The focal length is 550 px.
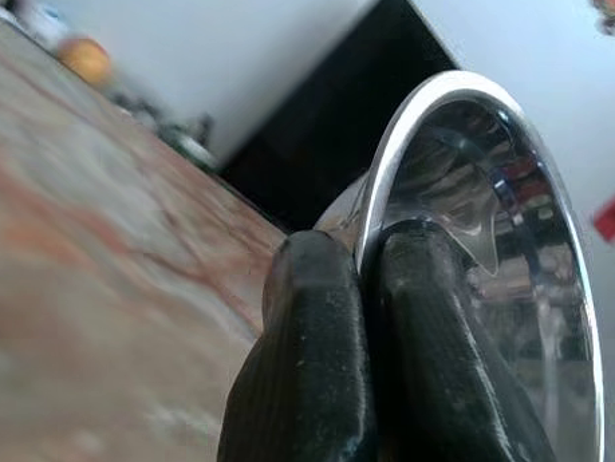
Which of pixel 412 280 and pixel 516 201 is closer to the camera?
pixel 412 280

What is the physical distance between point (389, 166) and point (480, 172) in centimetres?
8.3

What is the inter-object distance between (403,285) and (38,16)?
119.8 centimetres

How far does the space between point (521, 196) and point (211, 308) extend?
345 mm

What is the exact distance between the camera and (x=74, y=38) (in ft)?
3.692

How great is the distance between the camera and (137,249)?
1.497ft

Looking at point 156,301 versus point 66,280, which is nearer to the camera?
point 66,280

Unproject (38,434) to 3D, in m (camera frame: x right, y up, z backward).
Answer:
(-0.122, -0.093, -0.245)

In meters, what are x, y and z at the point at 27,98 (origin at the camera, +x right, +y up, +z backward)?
(-0.272, 0.129, -0.525)

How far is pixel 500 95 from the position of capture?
0.490 ft

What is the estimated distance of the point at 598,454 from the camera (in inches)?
6.56

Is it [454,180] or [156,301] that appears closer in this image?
[454,180]

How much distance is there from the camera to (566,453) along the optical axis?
0.172 m

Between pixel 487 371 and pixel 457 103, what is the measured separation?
91 mm

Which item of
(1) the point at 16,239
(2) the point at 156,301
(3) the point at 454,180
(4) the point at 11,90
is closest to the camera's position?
(3) the point at 454,180

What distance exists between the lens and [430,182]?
6.43 inches

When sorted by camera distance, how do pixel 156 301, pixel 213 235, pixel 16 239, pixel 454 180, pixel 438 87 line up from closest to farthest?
1. pixel 438 87
2. pixel 454 180
3. pixel 16 239
4. pixel 156 301
5. pixel 213 235

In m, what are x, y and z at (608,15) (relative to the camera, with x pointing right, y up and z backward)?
(0.853, 0.611, -1.485)

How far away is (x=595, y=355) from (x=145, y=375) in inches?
10.05

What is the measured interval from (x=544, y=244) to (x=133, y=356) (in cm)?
25.7

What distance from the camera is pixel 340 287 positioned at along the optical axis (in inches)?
2.86

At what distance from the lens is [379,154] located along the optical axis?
0.101 m

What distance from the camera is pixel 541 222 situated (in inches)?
7.20
